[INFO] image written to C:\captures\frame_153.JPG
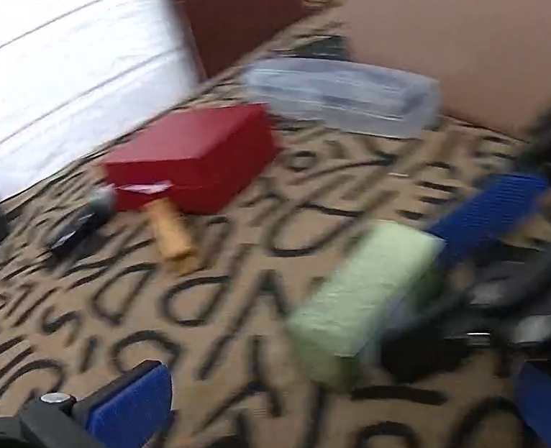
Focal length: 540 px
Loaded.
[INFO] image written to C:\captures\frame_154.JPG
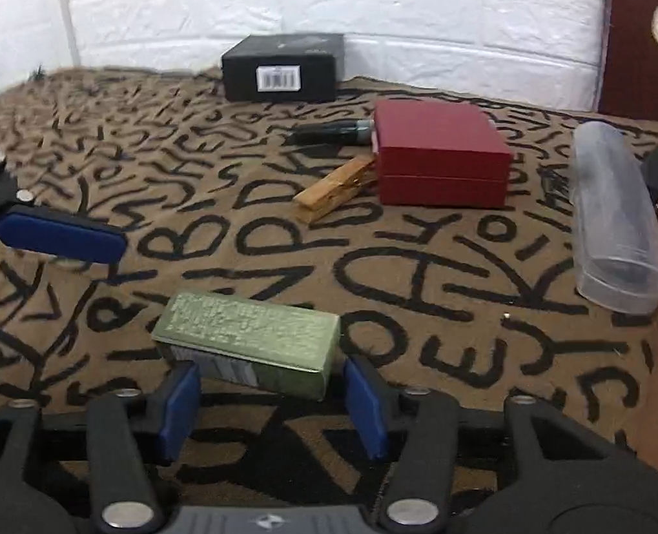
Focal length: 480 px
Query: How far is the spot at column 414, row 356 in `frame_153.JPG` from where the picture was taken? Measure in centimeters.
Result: The spot at column 414, row 356 in `frame_153.JPG` appears at a camera distance of 13.4 centimetres.
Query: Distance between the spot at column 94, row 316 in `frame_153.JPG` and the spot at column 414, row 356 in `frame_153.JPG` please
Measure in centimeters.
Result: The distance separating the spot at column 94, row 316 in `frame_153.JPG` and the spot at column 414, row 356 in `frame_153.JPG` is roughly 16.3 centimetres.
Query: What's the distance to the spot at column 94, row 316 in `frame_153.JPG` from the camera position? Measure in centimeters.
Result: The spot at column 94, row 316 in `frame_153.JPG` lies at roughly 24.4 centimetres from the camera.
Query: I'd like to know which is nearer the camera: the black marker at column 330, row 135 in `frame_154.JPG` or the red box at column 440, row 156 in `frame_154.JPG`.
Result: The nearer to the camera, of the black marker at column 330, row 135 in `frame_154.JPG` and the red box at column 440, row 156 in `frame_154.JPG`, is the red box.
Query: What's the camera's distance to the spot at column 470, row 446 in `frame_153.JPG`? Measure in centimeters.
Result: From the look of it, the spot at column 470, row 446 in `frame_153.JPG` is 13.4 centimetres from the camera.
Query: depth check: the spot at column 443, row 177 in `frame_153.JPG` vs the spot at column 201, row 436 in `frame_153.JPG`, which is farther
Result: Ranking the spot at column 443, row 177 in `frame_153.JPG` and the spot at column 201, row 436 in `frame_153.JPG` by depth, the farther comes out as the spot at column 443, row 177 in `frame_153.JPG`.
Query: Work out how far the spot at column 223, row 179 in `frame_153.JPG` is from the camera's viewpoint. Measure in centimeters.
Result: Looking through the camera, the spot at column 223, row 179 in `frame_153.JPG` is about 28.6 centimetres away.
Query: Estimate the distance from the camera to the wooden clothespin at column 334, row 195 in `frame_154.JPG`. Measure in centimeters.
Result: The z-distance from the camera to the wooden clothespin at column 334, row 195 in `frame_154.JPG` is 23.4 centimetres.
